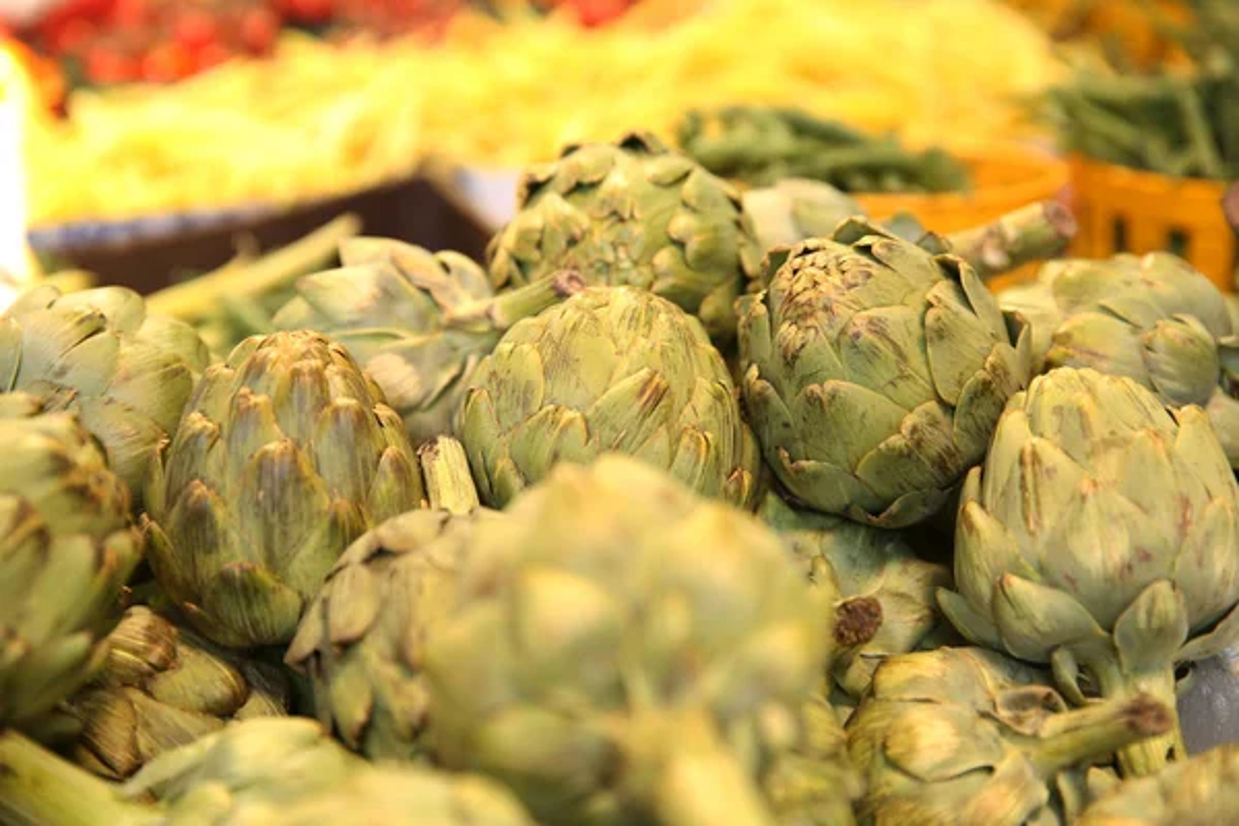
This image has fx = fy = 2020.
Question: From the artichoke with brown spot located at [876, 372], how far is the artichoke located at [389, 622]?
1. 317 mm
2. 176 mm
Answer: 2. 176 mm

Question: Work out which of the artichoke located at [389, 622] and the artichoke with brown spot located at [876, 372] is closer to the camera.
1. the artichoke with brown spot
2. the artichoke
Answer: 2. the artichoke

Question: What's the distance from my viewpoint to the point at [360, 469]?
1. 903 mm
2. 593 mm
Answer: 2. 593 mm

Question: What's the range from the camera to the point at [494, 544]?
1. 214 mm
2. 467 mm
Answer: 2. 467 mm

